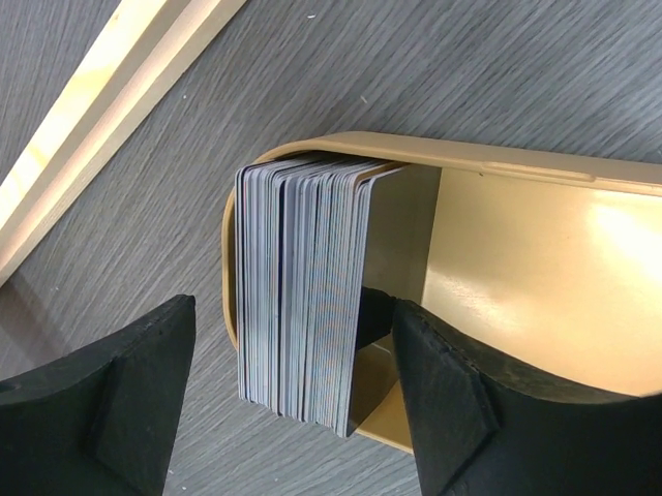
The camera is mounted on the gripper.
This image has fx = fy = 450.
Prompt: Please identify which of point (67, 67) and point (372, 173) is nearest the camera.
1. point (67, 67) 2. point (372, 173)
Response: 2

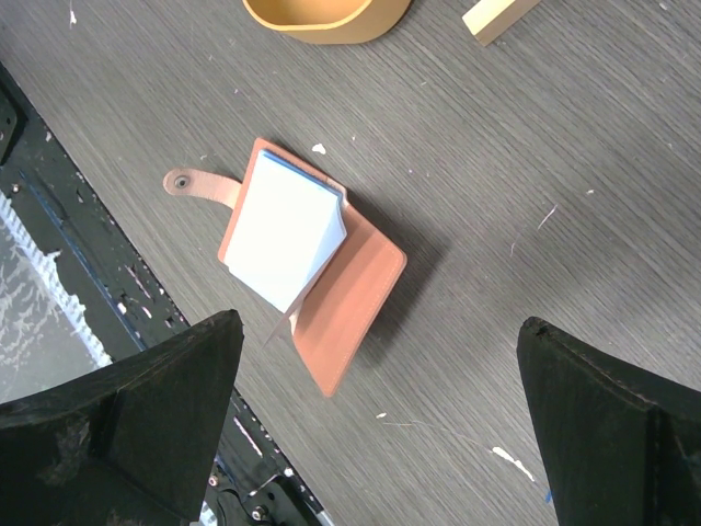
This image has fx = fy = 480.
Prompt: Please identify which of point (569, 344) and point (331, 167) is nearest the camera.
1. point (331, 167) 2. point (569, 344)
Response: 2

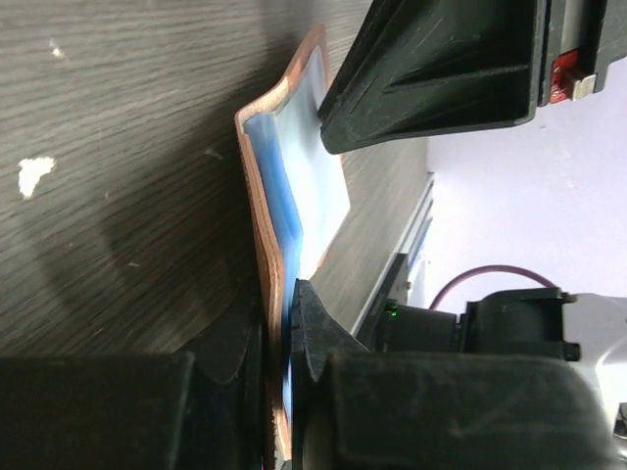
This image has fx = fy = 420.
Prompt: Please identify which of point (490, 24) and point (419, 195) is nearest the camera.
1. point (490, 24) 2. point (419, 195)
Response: 1

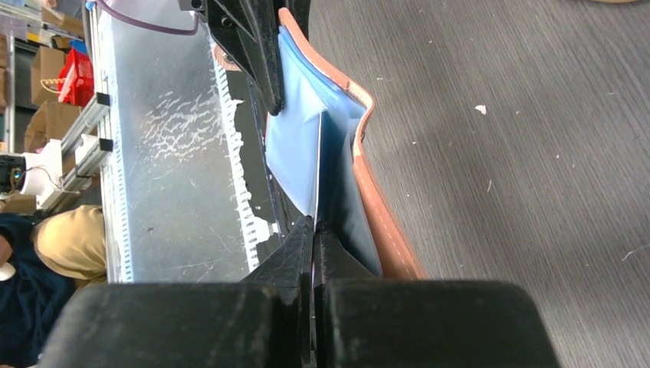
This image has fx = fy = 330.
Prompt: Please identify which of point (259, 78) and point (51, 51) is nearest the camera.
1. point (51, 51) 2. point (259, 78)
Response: 2

